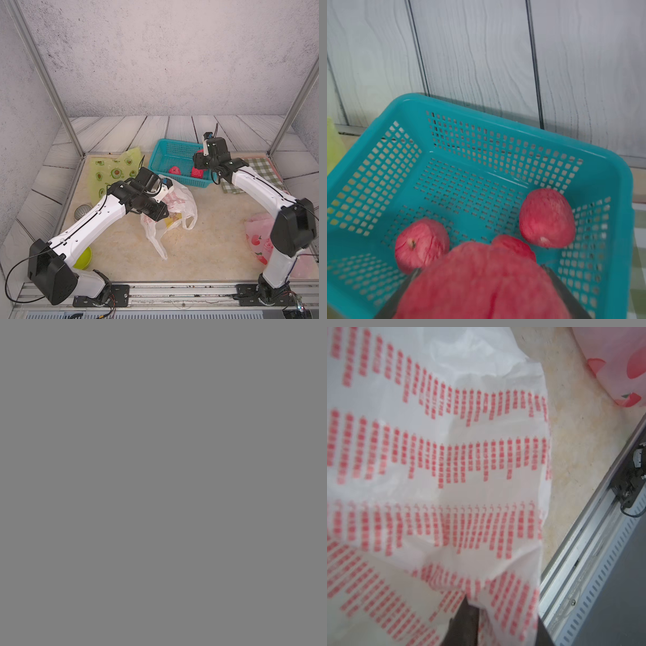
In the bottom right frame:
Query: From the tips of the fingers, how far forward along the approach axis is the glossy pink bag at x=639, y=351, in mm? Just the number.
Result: 261
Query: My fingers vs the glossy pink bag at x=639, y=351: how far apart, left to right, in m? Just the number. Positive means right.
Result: 0.213
